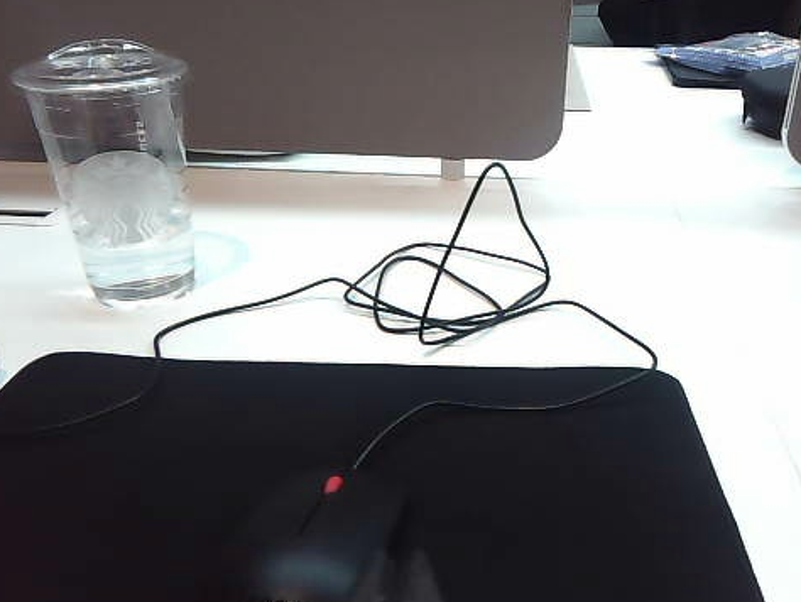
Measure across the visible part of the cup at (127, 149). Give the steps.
Actual size ≈ 16.6 cm
Opposite edges: (87, 41), (181, 293)
Size in pixels = √((181 − 87)² + (293 − 41)²) = 269 px
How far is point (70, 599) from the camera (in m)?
0.287
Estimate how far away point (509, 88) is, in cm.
67.5
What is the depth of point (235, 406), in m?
0.395
